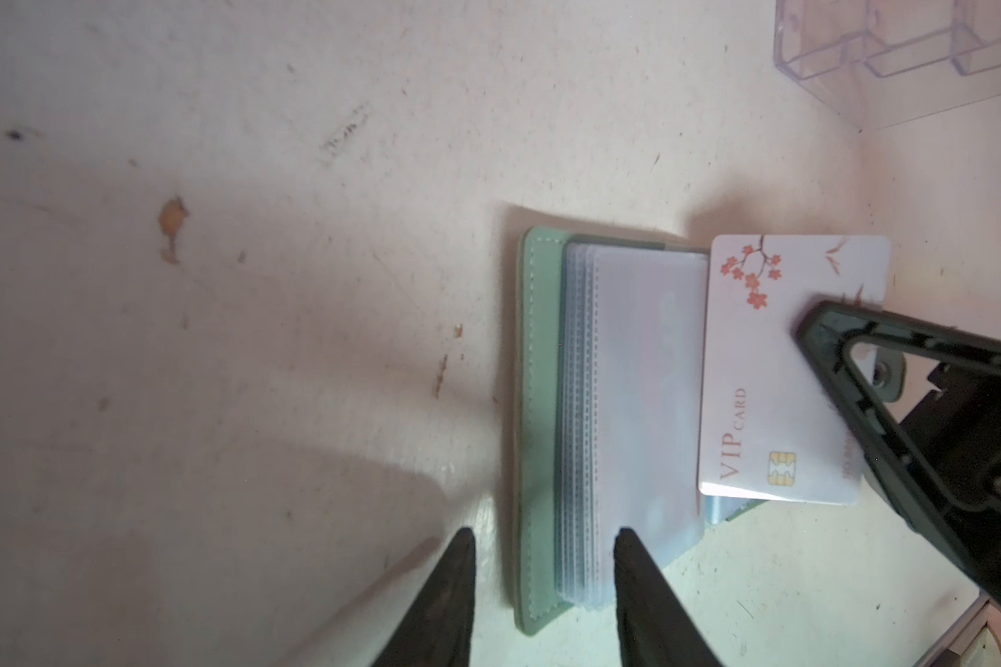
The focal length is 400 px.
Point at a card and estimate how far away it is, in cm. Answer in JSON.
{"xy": [780, 449], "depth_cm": 13.8}
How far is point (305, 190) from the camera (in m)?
0.080
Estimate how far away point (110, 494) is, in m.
0.068
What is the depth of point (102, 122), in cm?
6.4
